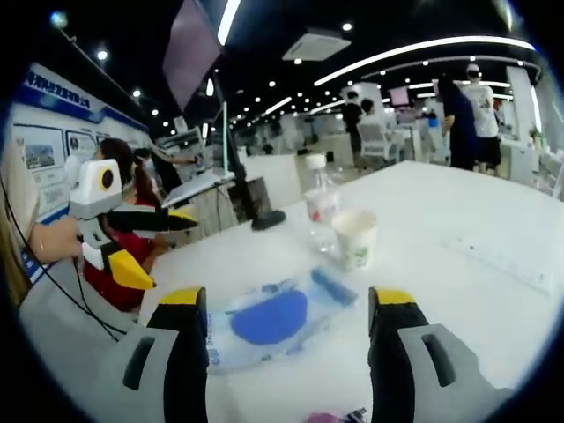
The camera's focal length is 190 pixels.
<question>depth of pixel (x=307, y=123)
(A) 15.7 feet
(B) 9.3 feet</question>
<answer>(A) 15.7 feet</answer>
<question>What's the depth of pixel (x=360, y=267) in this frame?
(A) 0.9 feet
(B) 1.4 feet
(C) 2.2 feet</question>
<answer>(A) 0.9 feet</answer>
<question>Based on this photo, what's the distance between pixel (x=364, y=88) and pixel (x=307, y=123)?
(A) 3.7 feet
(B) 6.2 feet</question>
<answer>(B) 6.2 feet</answer>
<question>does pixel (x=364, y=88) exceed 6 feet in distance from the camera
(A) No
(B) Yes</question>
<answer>(B) Yes</answer>
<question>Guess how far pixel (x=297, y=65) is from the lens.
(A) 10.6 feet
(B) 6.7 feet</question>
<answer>(A) 10.6 feet</answer>
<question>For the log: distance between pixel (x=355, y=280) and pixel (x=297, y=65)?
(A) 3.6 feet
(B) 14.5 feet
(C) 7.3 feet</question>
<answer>(B) 14.5 feet</answer>
